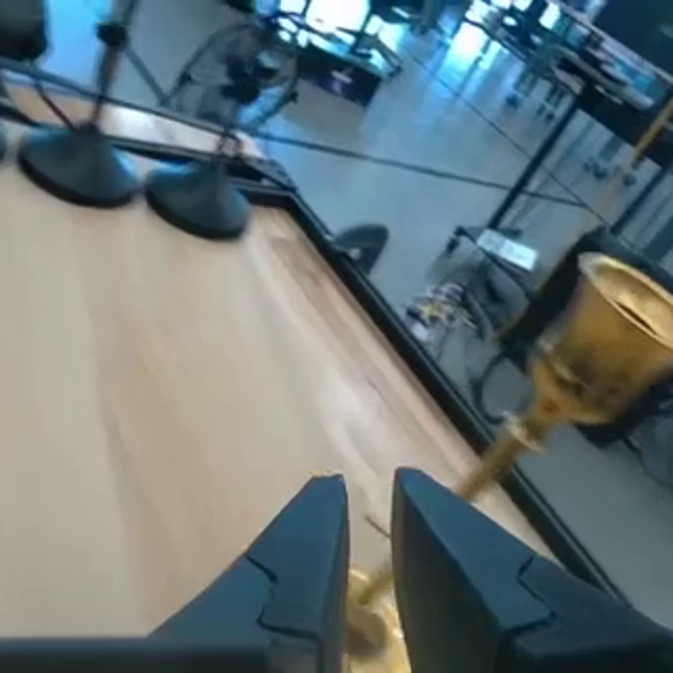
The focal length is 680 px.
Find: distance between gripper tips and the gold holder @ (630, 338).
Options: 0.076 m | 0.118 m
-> 0.076 m
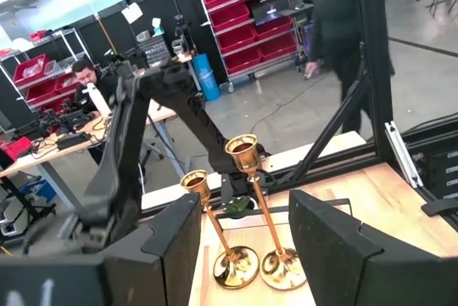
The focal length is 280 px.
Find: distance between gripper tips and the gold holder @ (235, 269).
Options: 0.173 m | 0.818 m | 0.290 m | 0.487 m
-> 0.290 m
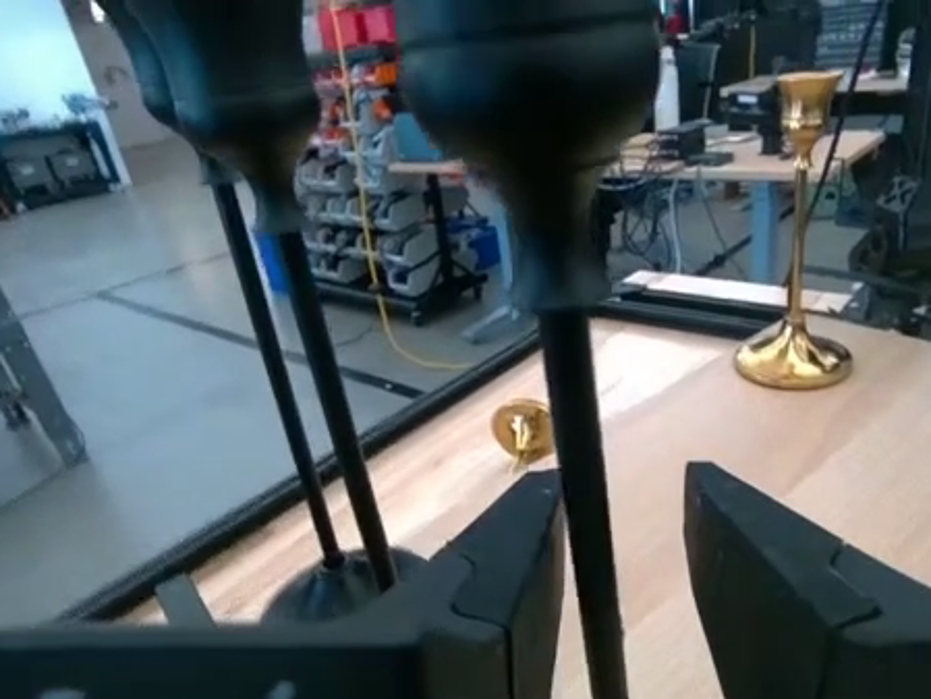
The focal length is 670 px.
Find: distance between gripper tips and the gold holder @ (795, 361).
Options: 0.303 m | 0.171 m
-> 0.303 m
